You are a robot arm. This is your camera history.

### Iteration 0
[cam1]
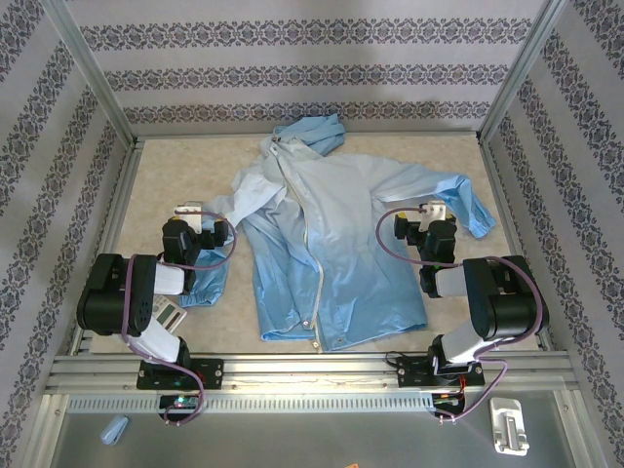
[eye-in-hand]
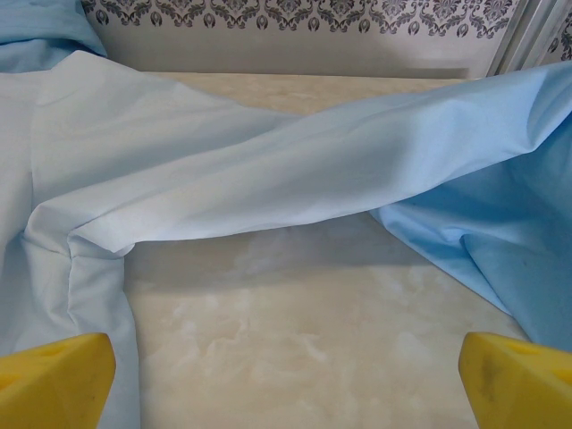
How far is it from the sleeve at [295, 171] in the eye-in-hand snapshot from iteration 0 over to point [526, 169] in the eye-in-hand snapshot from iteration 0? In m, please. 0.111 m

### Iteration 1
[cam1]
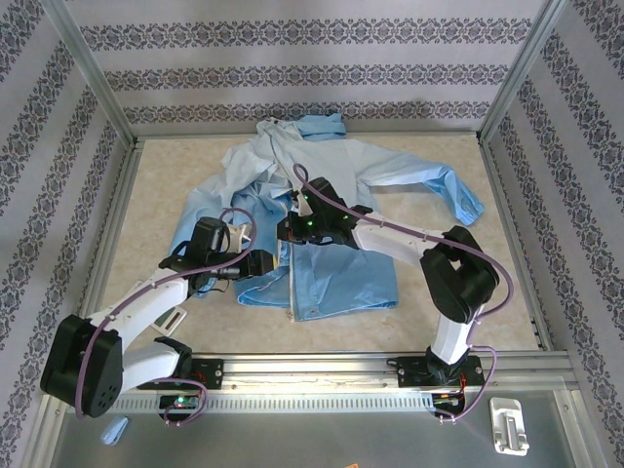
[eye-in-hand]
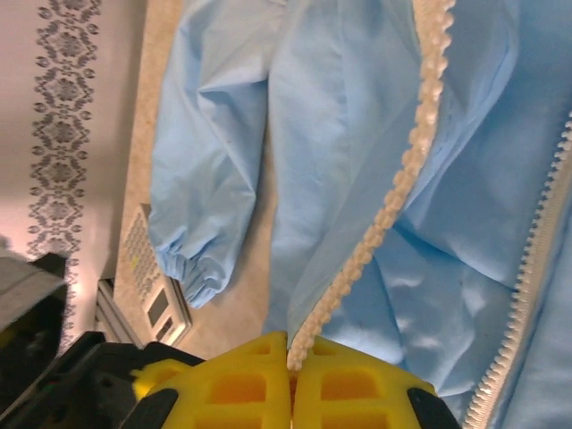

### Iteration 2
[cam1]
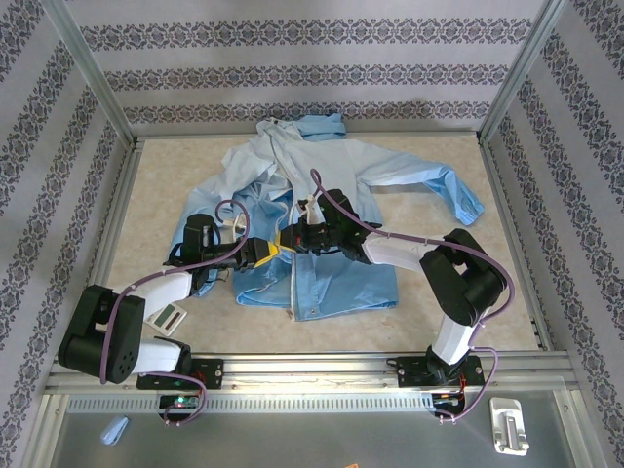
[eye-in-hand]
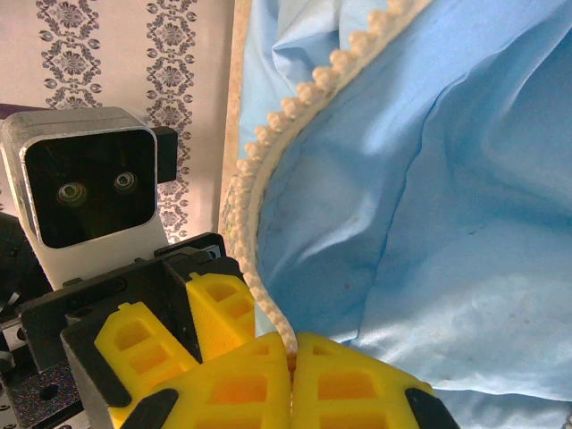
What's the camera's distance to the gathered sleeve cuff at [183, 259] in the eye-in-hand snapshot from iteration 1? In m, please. 0.353 m
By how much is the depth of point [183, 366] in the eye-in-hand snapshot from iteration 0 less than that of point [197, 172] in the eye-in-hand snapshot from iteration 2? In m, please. 0.455 m
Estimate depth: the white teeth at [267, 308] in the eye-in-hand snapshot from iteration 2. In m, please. 0.078 m
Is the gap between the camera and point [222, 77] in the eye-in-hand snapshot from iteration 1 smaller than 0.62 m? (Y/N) Y
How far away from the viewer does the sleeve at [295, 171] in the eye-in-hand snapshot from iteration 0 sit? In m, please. 0.159 m
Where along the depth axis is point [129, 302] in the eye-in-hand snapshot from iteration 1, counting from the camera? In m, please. 0.502 m
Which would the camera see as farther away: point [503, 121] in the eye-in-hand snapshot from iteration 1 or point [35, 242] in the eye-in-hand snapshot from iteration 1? point [35, 242] in the eye-in-hand snapshot from iteration 1
